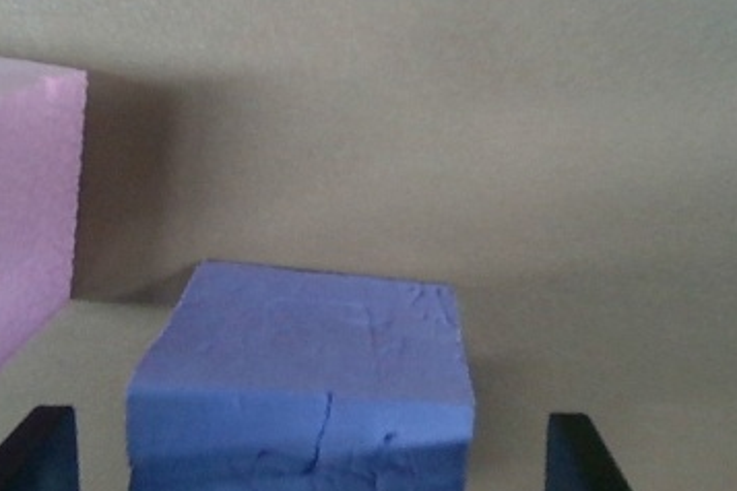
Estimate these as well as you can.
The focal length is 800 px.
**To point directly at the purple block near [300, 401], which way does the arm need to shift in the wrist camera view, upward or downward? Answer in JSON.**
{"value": "up"}

